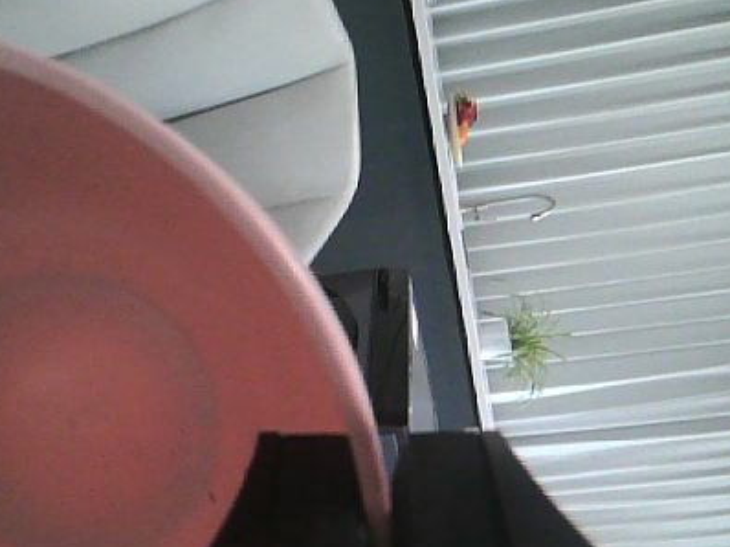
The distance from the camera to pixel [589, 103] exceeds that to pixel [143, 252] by 131.6in.
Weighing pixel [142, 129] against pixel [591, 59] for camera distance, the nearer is pixel [142, 129].
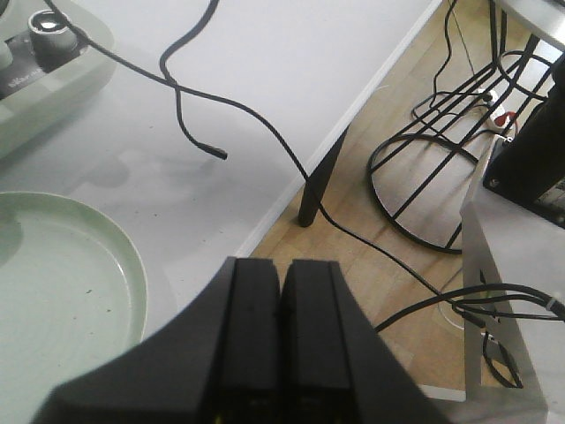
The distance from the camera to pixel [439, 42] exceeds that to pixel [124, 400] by 75.8in.
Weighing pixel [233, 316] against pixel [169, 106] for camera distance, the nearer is pixel [233, 316].
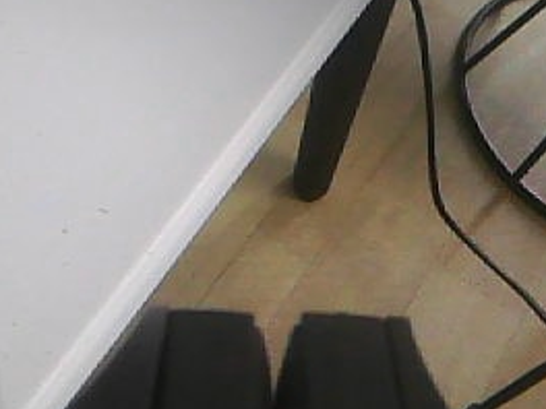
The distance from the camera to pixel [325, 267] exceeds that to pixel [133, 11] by 33.5in.
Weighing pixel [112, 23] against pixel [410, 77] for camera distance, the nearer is pixel [112, 23].
